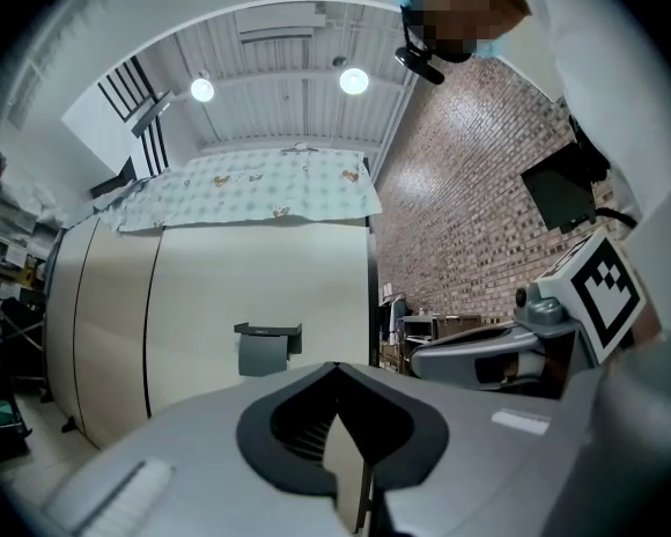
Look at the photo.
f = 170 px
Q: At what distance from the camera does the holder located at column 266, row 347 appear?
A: around 15.8 in
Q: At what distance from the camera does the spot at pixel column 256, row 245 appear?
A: around 23.2 in
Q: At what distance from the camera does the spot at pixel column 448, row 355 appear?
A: around 4.0 in
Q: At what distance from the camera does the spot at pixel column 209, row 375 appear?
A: around 17.9 in
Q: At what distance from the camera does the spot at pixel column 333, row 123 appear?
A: around 152.9 in
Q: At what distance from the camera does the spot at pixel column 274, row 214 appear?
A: around 23.4 in
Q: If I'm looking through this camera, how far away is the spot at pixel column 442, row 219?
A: around 84.7 in
